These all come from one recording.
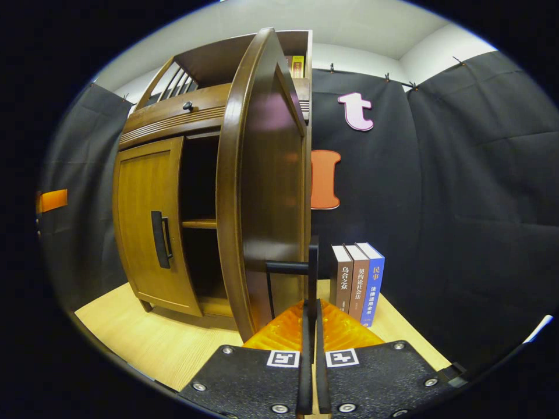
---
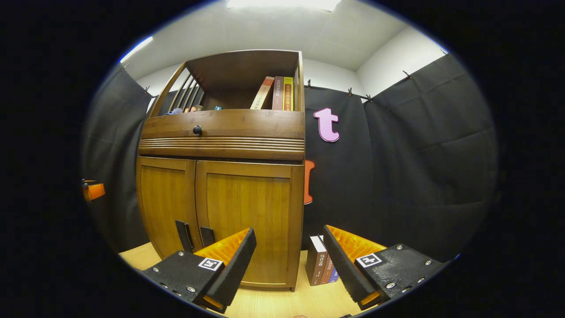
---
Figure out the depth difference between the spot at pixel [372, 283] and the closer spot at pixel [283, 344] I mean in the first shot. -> Just about 34.8 centimeters.
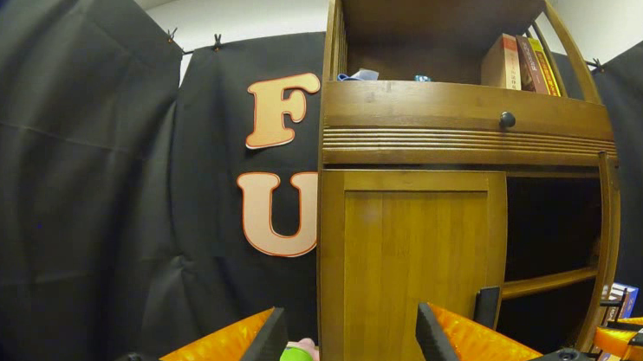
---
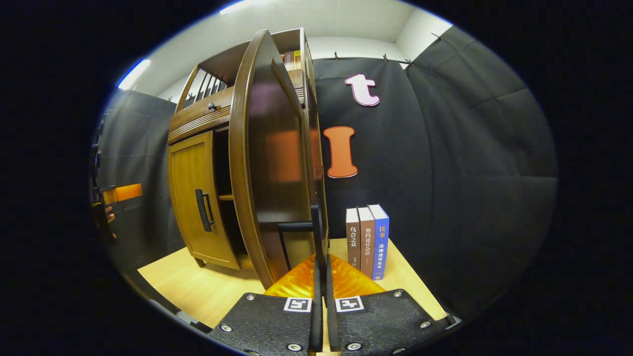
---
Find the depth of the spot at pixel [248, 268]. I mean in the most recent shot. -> 47.0 centimeters from the camera.
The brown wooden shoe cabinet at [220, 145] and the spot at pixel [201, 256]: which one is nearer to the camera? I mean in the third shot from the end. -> It looks like the spot at pixel [201, 256] is nearer.
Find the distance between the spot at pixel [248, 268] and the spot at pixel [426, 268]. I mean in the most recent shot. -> About 115.1 centimeters.
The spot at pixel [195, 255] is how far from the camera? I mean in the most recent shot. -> I'd say 48.6 centimeters.
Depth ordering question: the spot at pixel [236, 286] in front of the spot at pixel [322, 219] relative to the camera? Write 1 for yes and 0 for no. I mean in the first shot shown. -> 1
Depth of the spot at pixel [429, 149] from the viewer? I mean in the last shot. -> Somewhere near 82.1 centimeters.
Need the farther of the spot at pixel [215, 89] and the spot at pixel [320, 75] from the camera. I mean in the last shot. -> It's the spot at pixel [320, 75].
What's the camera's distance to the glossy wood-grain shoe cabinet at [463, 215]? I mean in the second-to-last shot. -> Its depth is about 35.4 centimeters.
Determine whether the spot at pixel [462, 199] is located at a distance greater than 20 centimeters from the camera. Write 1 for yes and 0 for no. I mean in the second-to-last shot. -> 1
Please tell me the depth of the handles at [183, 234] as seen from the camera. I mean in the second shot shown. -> I'd estimate 28.0 centimeters.
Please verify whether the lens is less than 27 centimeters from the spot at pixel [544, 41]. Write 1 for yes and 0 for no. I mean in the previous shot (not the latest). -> 0
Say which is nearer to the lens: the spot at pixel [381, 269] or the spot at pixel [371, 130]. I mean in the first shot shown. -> The spot at pixel [381, 269] is closer.
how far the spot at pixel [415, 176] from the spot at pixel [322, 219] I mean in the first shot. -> That's roughly 61.6 centimeters.
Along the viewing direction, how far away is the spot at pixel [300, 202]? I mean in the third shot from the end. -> 35.5 centimeters from the camera.
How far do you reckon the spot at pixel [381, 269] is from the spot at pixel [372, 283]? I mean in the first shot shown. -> It comes to 5.2 centimeters.
